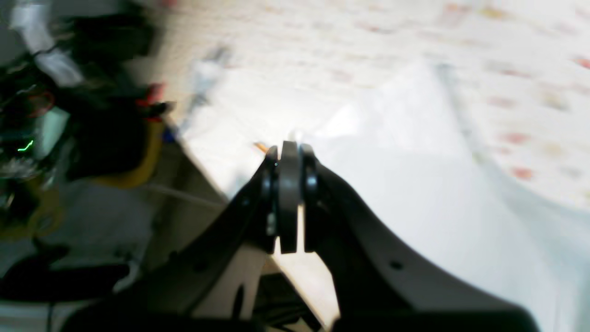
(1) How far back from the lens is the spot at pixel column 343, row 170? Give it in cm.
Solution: Approximately 27.4 cm.
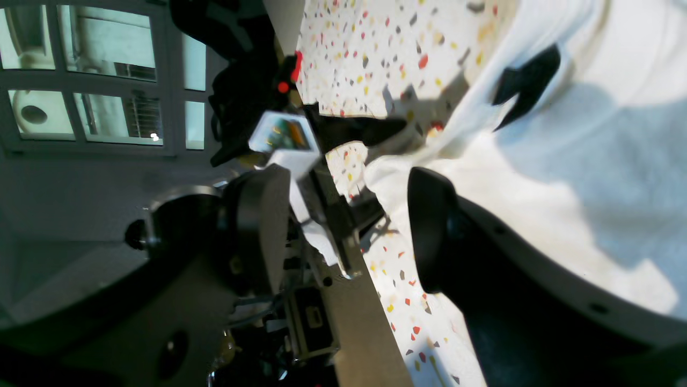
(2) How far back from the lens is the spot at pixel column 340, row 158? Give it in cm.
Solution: Approximately 44.5 cm.
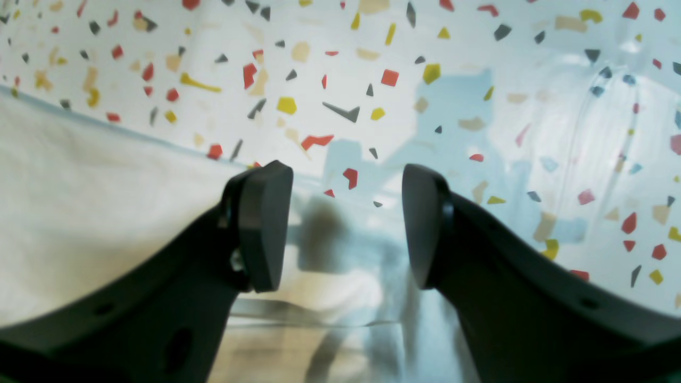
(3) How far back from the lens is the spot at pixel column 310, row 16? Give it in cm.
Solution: Approximately 17.8 cm.
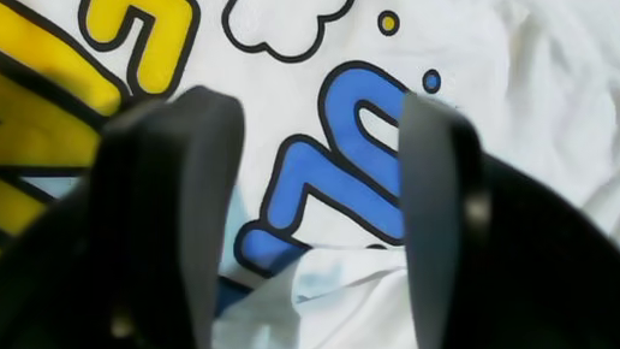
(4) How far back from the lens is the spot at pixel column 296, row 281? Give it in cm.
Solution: Approximately 25.9 cm.
